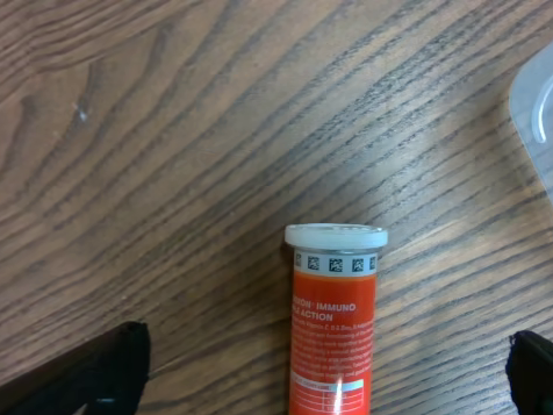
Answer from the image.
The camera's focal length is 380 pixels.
To line the hand up with the orange bottle near (338, 248), how far left or right, and how far up or down? Move 0 cm right and 1 cm up to align with the orange bottle near (338, 248).
How far ahead of your fingertips is the orange bottle near (338, 248), counting only the way the gripper faces? Estimated 3 cm.
